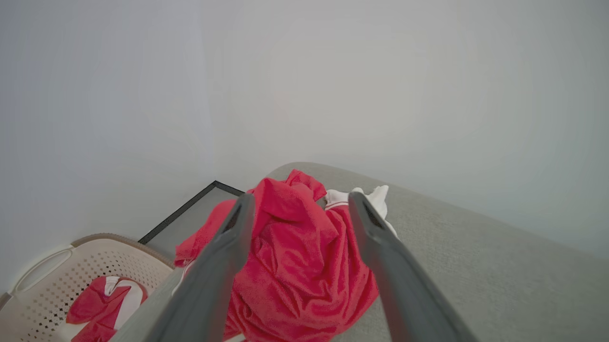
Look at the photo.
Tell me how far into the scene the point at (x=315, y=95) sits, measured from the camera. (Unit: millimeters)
539
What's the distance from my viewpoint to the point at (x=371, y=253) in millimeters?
80
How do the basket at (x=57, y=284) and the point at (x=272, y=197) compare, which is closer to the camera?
point at (x=272, y=197)
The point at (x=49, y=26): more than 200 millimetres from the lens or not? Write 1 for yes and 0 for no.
1
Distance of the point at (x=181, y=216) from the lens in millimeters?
807
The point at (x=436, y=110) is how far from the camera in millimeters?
452
